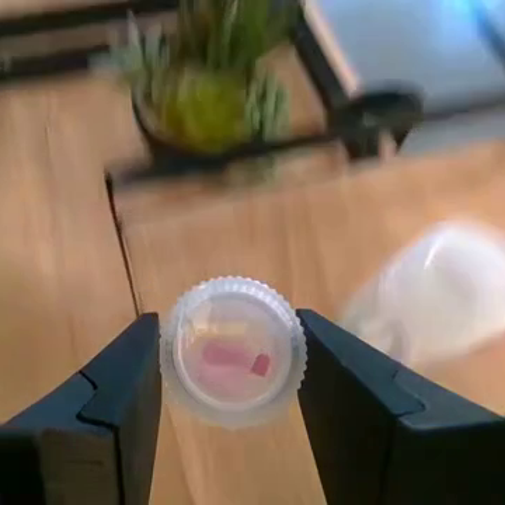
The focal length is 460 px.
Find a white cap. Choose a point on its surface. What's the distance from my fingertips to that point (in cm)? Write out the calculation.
Where the fingertips would meet: pixel (230, 330), depth: about 10.9 cm
White cap: pixel (234, 355), depth: about 9.4 cm
Ahead = object depth - fingertip depth = 9.4 - 10.9 = -1.5 cm
Right of the fingertips: about 0.0 cm
Down from the fingertips: about 0.3 cm
Distance = sqrt(ahead^2 + right^2 + down^2) = sqrt((-1.5)^2 + 0.0^2 + 0.3^2) = 1.5 cm
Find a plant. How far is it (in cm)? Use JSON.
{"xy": [212, 100], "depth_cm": 30.6}
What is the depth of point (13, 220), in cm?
34.8
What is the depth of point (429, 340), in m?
0.136
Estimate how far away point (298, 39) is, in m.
0.428
